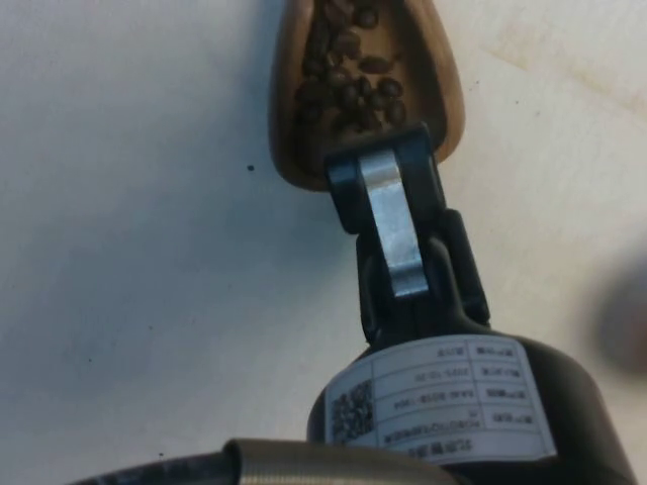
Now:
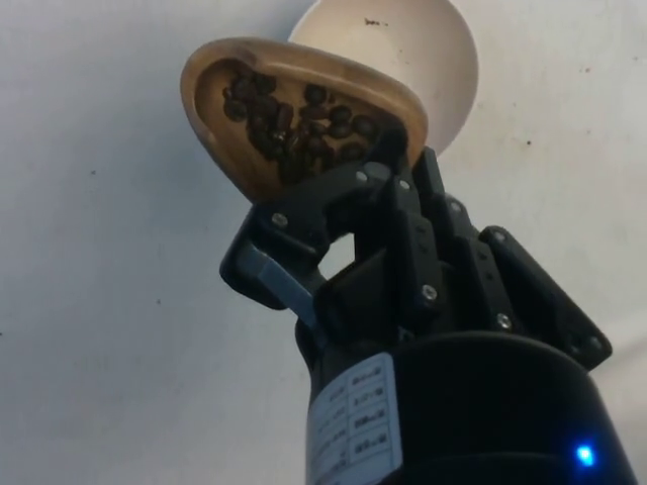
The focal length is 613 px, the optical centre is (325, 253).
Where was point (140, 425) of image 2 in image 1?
out of view
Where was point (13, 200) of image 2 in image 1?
[273, 323]
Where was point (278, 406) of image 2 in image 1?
out of view
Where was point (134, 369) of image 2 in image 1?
out of view
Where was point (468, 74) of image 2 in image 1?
out of view
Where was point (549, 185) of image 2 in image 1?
out of view
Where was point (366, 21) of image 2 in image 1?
out of view
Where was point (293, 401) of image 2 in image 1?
out of view
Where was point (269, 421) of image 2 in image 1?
out of view
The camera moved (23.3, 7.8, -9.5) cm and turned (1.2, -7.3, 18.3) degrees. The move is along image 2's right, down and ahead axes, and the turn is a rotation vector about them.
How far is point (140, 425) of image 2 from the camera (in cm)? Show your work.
Same point in image 1: out of view, so can't triangulate
Depth ≈ 51.4 cm
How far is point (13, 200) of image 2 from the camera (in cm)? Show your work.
Same point in image 1: (273, 323)
Lens distortion: small
With the camera's turn undone = (273, 323) rotated by (-1.2, 7.3, -18.3) degrees = (377, 336)
Shift in x = 377 − 13 = 364 px
Pixels from centre = 377 − 325 = 52 px
Depth = (focal length × move right − pixels from centre × move ahead) ÷ shift = (613 × 23.3 − 52 × (-9.5)) ÷ 364 = (14282.9 − (-494)) ÷ 364 = 14776.9 ÷ 364 = 40.6 cm
